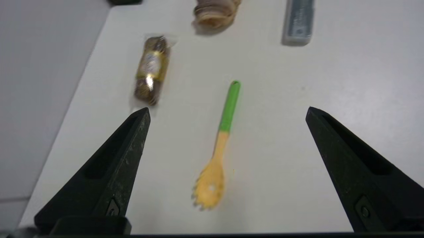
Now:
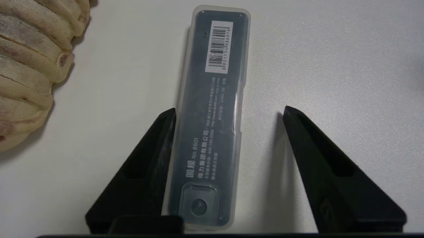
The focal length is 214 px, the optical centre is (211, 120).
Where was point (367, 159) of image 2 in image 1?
[372, 18]
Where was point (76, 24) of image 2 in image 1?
out of view
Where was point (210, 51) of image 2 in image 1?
out of view
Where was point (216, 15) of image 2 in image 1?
out of view
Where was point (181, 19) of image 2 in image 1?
out of view
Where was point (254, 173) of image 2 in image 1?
[321, 27]
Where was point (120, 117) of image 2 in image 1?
[264, 14]
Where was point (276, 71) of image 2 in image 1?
out of view
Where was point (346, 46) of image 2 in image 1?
out of view
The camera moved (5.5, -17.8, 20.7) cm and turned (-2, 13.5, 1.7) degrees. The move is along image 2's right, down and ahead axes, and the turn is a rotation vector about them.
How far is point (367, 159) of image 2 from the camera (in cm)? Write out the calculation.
In image 1: (372, 18)
Lens distortion: small
Corrected for the turn = (372, 18) rotated by (2, -13.5, -1.7) degrees = (303, 19)
Shift in y = 19 - 159 = -140 px
Pixels from centre = 19 - 120 = -101 px
Depth = (focal length · move down - pixels from centre · move ahead) / shift = (214 · (-17.8) - (-101) · 20.7) / (-140) = (-3809.2 - (-2090.7)) / (-140) = -1718.5 / (-140) = 12.3 cm
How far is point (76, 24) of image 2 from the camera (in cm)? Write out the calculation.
In image 1: out of view, so can't triangulate
Depth by eye ≈ 13.2 cm
